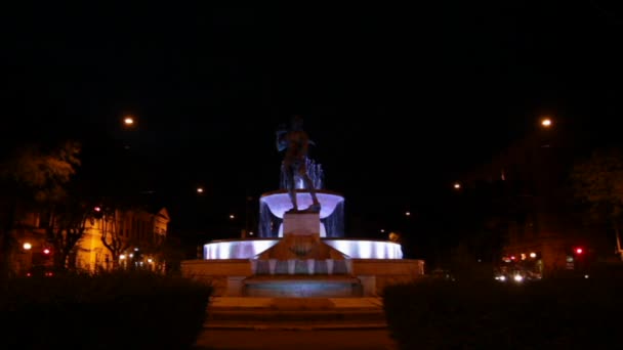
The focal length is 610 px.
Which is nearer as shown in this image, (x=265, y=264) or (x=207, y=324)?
(x=207, y=324)

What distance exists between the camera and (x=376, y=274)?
2041 centimetres

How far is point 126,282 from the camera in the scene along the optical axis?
7359 millimetres

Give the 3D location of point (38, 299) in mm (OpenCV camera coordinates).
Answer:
(-2300, 1049, 5152)

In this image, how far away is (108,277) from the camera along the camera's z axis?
291 inches

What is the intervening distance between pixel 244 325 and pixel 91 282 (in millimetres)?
6725

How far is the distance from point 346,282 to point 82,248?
1908 inches

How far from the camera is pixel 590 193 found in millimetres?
30250

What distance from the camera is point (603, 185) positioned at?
97.0 feet

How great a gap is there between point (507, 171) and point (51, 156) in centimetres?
5679

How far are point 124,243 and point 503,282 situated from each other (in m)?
60.5

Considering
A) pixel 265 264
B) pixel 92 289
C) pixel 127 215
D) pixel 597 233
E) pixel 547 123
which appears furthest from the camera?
pixel 127 215

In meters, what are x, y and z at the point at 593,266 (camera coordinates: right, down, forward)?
(3.81, 1.24, 8.27)

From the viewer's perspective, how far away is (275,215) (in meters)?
29.7

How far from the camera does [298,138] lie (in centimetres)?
2489

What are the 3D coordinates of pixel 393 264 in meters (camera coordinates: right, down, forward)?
(2.78, 3.02, 20.62)

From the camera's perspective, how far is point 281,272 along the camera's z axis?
68.4ft

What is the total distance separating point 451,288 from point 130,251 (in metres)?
53.5

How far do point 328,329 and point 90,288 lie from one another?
7.34m

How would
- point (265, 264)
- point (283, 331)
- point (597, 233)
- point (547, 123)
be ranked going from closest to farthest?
point (283, 331) → point (265, 264) → point (547, 123) → point (597, 233)

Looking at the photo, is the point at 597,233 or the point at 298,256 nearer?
the point at 298,256

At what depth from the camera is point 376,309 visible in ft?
44.7

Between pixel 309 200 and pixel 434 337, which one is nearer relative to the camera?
pixel 434 337
